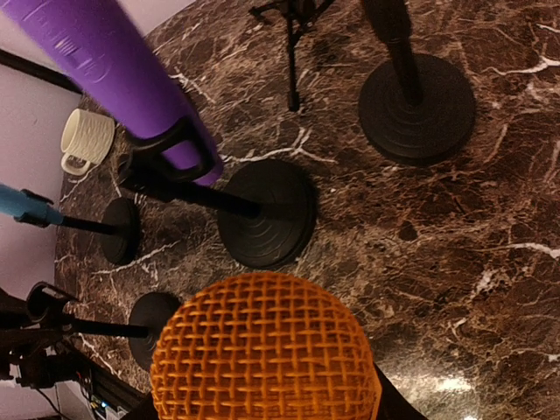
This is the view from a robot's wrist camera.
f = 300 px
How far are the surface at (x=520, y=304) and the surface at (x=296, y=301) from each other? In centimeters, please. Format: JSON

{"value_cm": 21.4}

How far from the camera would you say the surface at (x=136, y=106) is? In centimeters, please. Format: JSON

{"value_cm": 11.3}

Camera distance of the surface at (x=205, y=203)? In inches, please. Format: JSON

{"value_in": 8.9}

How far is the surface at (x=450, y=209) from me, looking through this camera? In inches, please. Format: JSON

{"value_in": 8.4}

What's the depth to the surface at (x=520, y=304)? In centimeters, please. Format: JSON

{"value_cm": 16.9}

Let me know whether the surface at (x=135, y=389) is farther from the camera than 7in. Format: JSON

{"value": true}

